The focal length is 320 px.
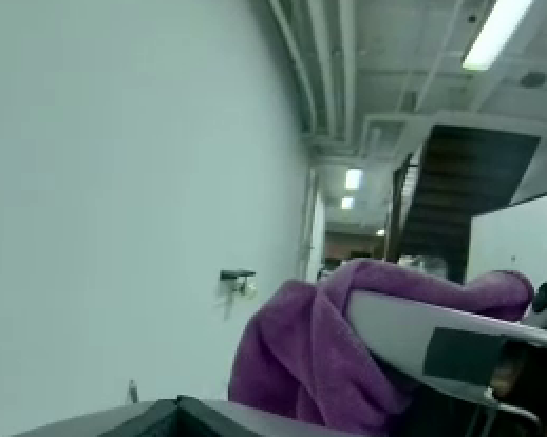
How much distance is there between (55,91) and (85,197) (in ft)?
0.74

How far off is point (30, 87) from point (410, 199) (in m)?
4.32

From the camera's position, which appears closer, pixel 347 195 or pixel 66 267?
pixel 66 267

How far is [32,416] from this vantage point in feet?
1.51

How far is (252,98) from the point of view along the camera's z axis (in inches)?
64.80

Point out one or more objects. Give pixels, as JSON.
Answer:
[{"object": "cloth", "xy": [315, 353]}]

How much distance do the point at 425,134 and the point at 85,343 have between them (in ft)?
12.23

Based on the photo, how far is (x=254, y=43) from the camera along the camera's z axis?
1.61 meters

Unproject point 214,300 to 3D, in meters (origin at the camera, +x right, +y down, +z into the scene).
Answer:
(-0.258, 0.378, 1.421)

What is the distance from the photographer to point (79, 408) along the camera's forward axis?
0.60m

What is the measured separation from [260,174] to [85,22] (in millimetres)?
1444

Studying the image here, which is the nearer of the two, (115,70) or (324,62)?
(115,70)

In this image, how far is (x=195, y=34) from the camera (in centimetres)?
99.0

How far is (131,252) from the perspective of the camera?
0.77m

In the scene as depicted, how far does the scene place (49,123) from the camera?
0.47 metres

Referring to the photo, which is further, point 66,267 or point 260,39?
point 260,39

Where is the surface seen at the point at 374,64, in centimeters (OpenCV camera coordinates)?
(90.4, -129.0, 270.5)

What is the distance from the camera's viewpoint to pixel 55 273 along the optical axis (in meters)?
0.52
